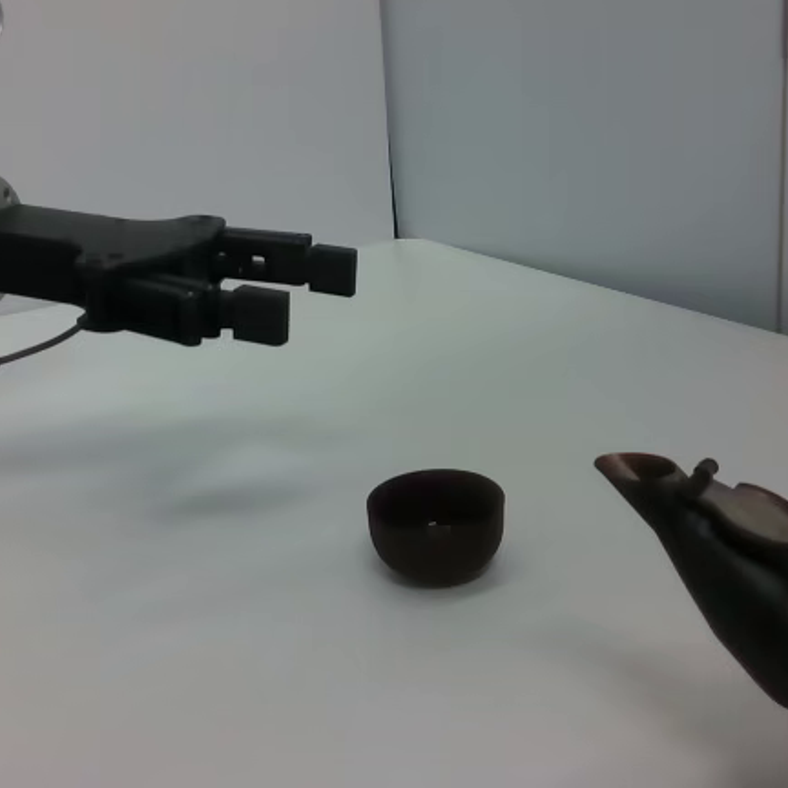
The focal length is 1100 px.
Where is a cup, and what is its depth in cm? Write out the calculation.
Position in the image: (436, 526)
Edge pixels: (369, 528), (504, 528)
Size in pixels = 504 - 369 = 135 px
Actual size ≈ 4.9 cm
Distance = focal length * actual size / size in pixels = 1100 * 4.9 / 135 = 39.9 cm
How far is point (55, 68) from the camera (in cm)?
78.5
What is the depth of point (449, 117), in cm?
87.1
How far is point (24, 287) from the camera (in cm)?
42.4
